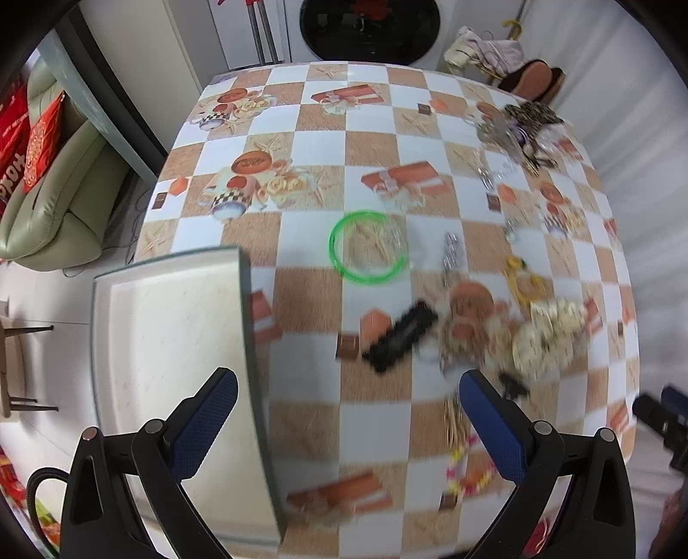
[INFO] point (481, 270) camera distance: 26.0 cm
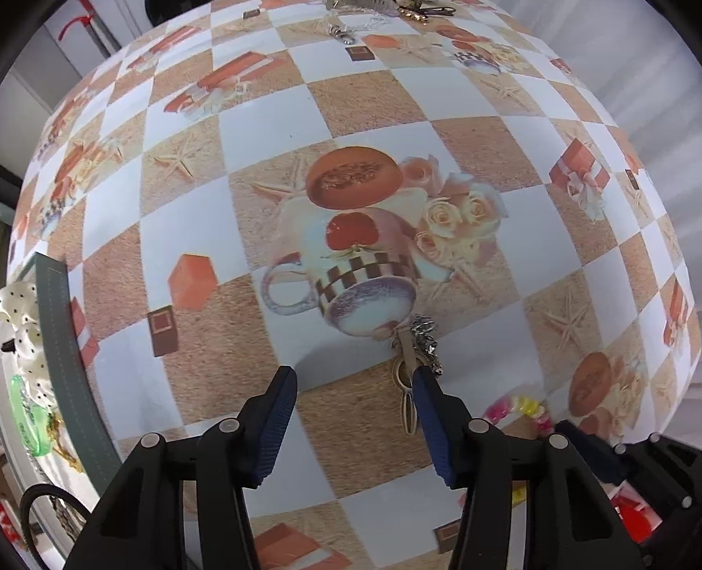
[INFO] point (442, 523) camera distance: 10.8 cm
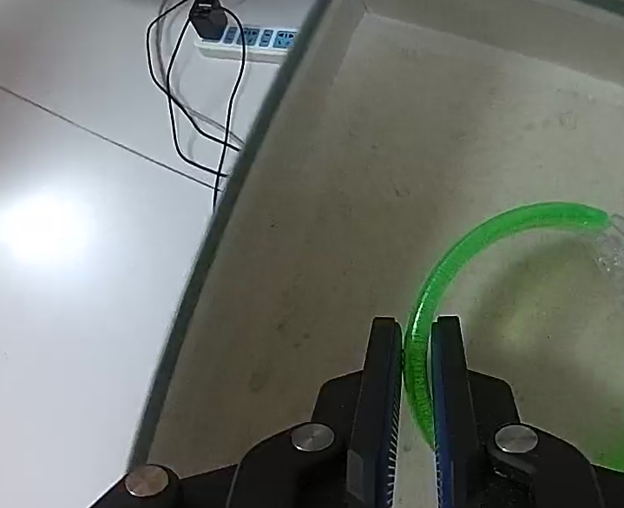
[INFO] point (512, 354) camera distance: 12.9 cm
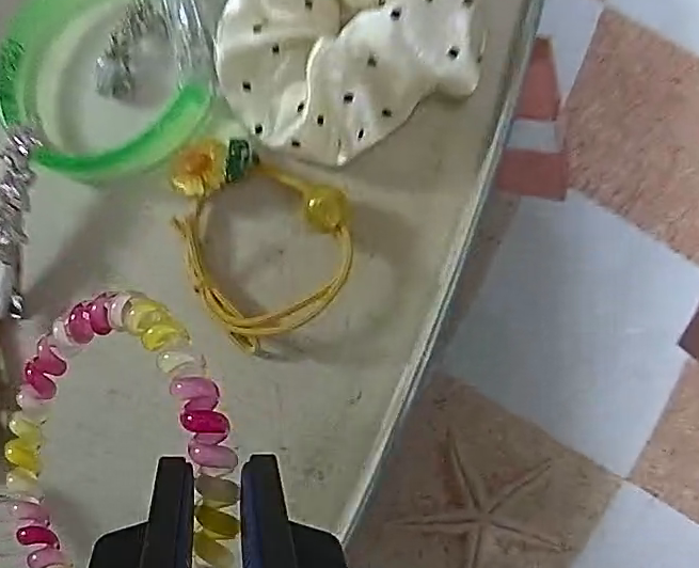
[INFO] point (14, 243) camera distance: 17.8 cm
